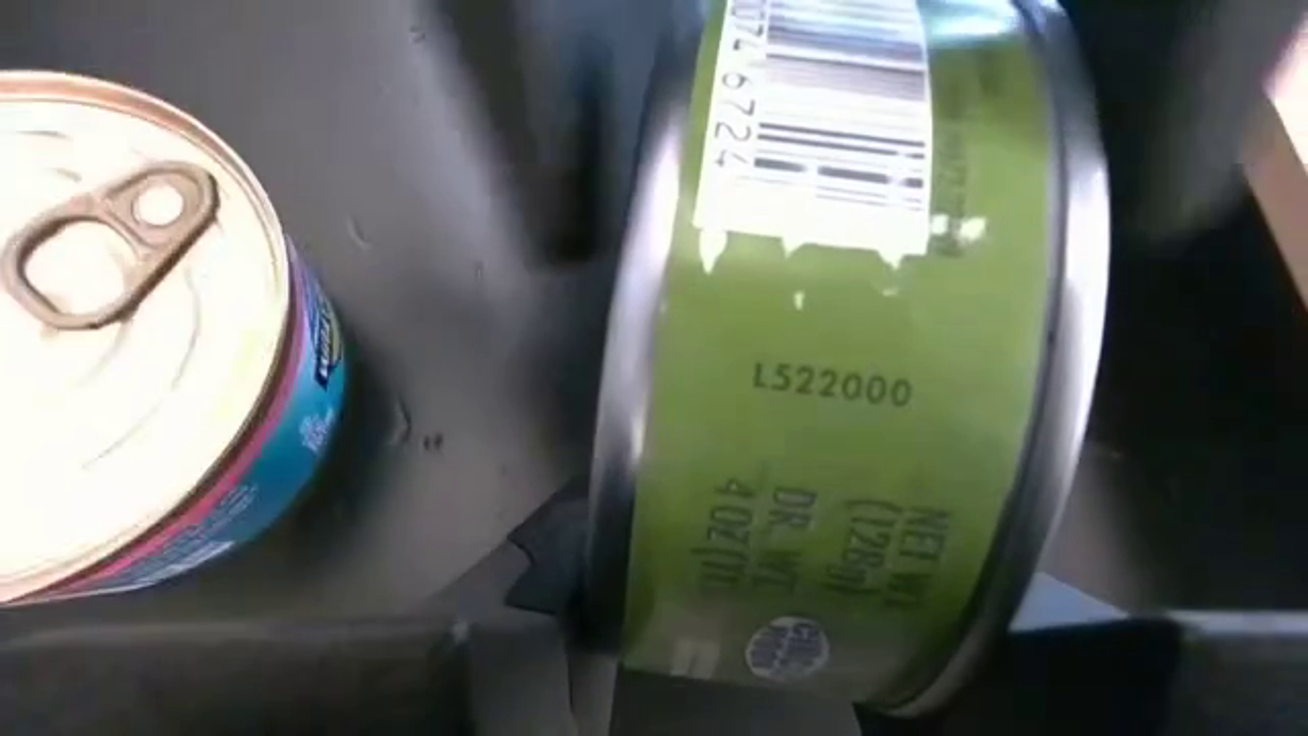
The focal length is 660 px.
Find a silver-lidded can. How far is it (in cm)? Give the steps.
Pixel: (174, 366)
Edges: (172, 107), (172, 575)
Size in pixels = 575 - 107 = 468 px
Actual size ≈ 7.3 cm
Distance from the camera = focal length · actual size / size in pixels = 660 · 7.3 / 468 = 10.3 cm
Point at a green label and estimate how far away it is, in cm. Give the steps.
Pixel: (851, 334)
Edges: (661, 314), (1039, 368)
Size in pixels = √((1039 - 661)² + (368 - 314)²) = 382 px
Actual size ≈ 2.9 cm
Distance from the camera = focal length · actual size / size in pixels = 660 · 2.9 / 382 = 5.0 cm
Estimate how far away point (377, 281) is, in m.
0.149
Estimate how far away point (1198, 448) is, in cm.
16.7
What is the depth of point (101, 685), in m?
0.035
